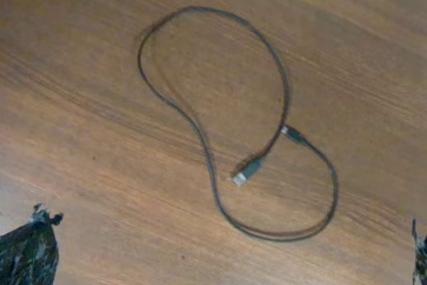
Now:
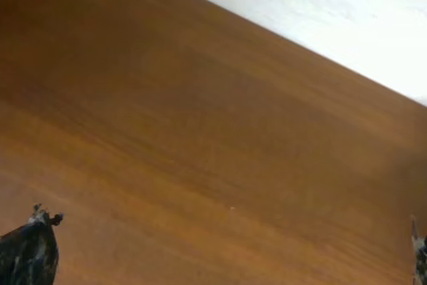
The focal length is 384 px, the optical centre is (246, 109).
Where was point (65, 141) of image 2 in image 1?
[14, 100]
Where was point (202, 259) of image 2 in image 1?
[188, 240]
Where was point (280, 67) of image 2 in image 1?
out of view
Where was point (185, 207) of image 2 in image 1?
[167, 178]
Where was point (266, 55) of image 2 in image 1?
out of view
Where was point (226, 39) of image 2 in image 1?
out of view
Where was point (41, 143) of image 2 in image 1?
out of view
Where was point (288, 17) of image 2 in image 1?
out of view
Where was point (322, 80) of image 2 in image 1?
out of view
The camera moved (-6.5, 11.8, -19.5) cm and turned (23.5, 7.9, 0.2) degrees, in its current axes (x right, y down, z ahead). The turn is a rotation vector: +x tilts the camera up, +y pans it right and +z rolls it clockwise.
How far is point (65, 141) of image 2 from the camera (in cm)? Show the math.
In image 1: (14, 100)
Lens distortion: small
Without the rotation = (14, 100) rotated by (-23.5, -7.9, -0.2) degrees = (-90, 275)
Shift in x = -90 - 65 = -155 px
Pixels from centre = -90 - 246 = -336 px
Depth = (focal length * move right - pixels from centre * move ahead) / shift = (384 * (-6.5) - (-336) * (-19.5)) / (-155) = (-2496 - 6552) / (-155) = -9048 / (-155) = 58.4 cm
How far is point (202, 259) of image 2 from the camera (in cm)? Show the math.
In image 1: (188, 240)
Lens distortion: small
Without the rotation = (188, 240) rotated by (-23.5, -7.9, -0.2) degrees = (107, 470)
Shift in y = 470 - 259 = 211 px
Pixels from centre = 470 - 109 = 361 px
Depth = (focal length * move down - pixels from centre * move ahead) / shift = (384 * 11.8 - 361 * (-19.5)) / 211 = (4531.2 - (-7039.5)) / 211 = 11570.7 / 211 = 54.8 cm
